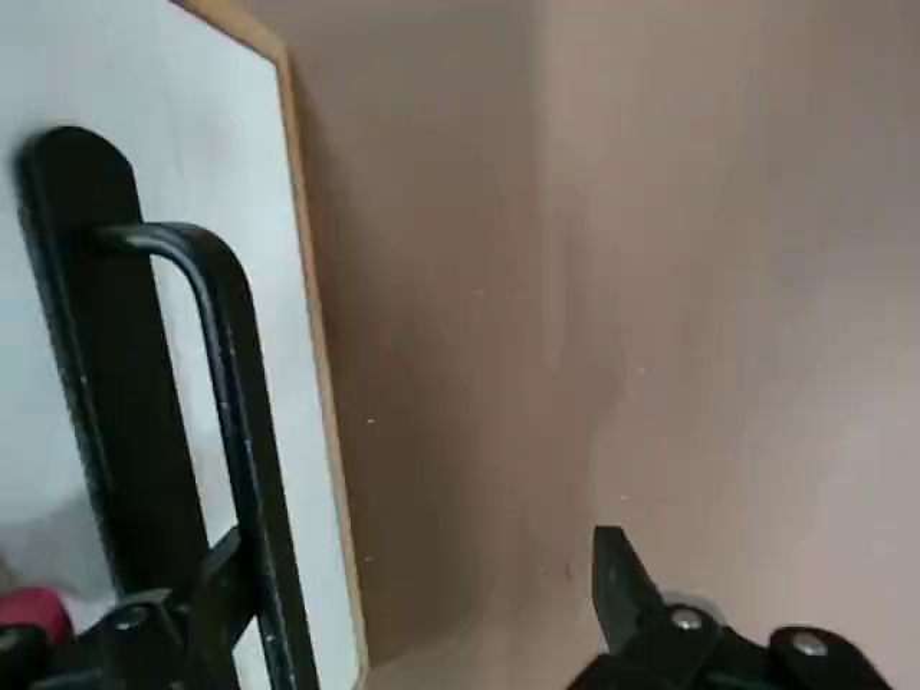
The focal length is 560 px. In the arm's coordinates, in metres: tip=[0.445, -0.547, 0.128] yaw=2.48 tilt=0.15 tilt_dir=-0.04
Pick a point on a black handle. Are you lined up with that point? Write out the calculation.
Black handle: at (229, 331)
Where the gripper would land: (480, 401)
Gap right in the image ~ -0.036 m
Gap up in the image ~ 0.063 m
Image right, in the arm's axes = (cos(yaw), sin(yaw)) = (cos(2.48), sin(2.48)) = (-0.789, 0.614)
Image up, in the arm's axes = (-sin(yaw), cos(yaw)) = (-0.614, -0.789)
Move = gap right * image right + gap up * image up = -0.036 * (-0.789, 0.614) + 0.063 * (-0.614, -0.789) = (-0.010, -0.072) m
Target = tip + move = (0.445, -0.547) + (-0.010, -0.072) = (0.435, -0.619) m
Length of the move = sqrt((-0.010)**2 + (-0.072)**2) = 0.073 m
Lined up (within 0.02 m)? 0.073 >= 0.02, so no
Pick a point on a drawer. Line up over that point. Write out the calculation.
Drawer: at (186, 59)
Where the gripper would land: (480, 401)
Gap right in the image ~ -0.086 m
Gap up in the image ~ 0.138 m
Image right, in the arm's axes = (cos(yaw), sin(yaw)) = (cos(2.48), sin(2.48)) = (-0.789, 0.614)
Image up, in the arm's axes = (-sin(yaw), cos(yaw)) = (-0.614, -0.789)
Move = gap right * image right + gap up * image up = -0.086 * (-0.789, 0.614) + 0.138 * (-0.614, -0.789) = (-0.017, -0.162) m
Target = tip + move = (0.445, -0.547) + (-0.017, -0.162) = (0.428, -0.709) m
Length of the move = sqrt((-0.017)**2 + (-0.162)**2) = 0.163 m
Lined up to begin with (within 0.02 m)? 0.163 >= 0.02, so no
